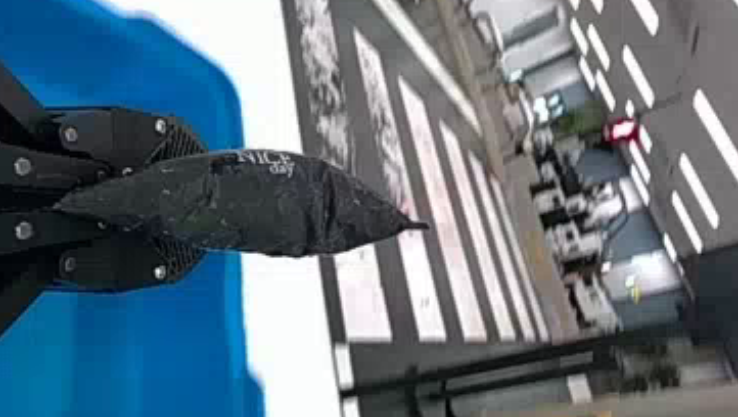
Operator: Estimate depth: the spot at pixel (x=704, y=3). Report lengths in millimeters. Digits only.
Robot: 4160
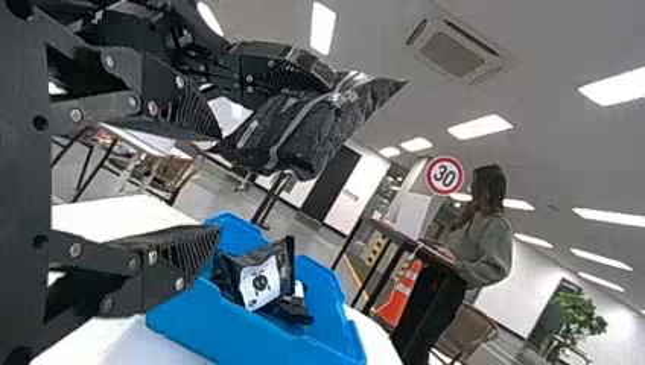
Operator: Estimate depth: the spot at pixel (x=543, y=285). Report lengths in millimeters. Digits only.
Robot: 5871
